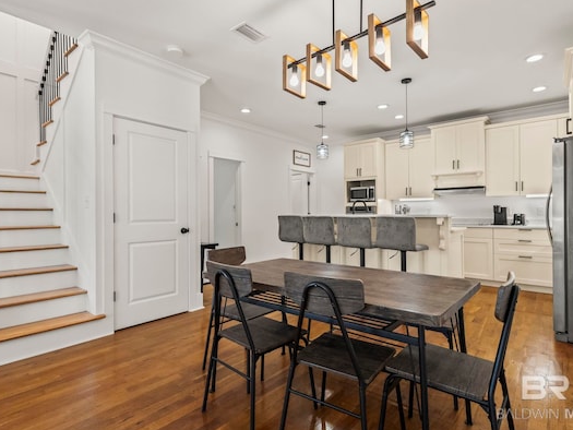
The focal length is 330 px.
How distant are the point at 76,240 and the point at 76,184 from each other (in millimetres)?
563

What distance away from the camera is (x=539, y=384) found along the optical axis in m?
2.21

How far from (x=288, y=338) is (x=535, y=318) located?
315cm

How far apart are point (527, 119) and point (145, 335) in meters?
5.74

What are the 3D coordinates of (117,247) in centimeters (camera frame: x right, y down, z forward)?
(-165, 31, 321)

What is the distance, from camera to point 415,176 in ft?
19.4

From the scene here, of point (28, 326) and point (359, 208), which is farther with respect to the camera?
point (359, 208)

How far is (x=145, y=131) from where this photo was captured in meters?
3.43

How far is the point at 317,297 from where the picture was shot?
148 cm

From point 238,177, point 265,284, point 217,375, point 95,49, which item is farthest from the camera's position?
point 238,177

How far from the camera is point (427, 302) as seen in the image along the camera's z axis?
1462 millimetres

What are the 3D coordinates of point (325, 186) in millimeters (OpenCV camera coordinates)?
(901, -669, 7662)

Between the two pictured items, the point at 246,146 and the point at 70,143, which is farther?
the point at 246,146

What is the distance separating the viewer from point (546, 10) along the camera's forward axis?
8.79ft

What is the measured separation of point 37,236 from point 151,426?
2666mm

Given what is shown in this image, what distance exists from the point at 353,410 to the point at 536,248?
4.08m

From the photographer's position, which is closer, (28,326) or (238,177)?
(28,326)

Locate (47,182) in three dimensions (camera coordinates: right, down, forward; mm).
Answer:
(-2898, -390, 3966)

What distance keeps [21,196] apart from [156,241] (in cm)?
177

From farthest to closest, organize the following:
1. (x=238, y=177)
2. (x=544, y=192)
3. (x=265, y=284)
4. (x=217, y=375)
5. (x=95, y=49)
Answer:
(x=238, y=177) > (x=544, y=192) > (x=95, y=49) > (x=217, y=375) > (x=265, y=284)

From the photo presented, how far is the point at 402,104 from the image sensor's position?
4.95 meters

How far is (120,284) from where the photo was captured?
3.23 metres

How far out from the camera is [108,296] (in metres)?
3.11
